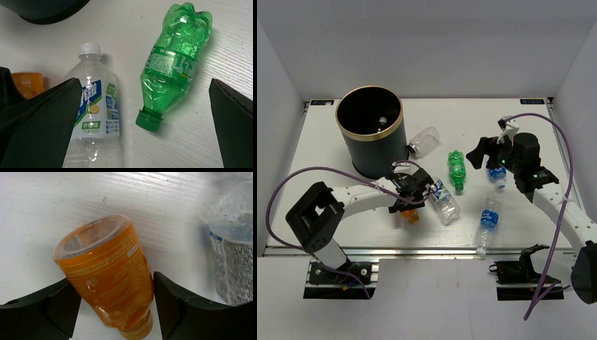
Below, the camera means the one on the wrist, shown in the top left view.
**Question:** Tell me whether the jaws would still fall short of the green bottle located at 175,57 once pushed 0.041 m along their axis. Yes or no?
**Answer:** yes

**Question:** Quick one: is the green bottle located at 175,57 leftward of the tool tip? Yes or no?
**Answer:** no

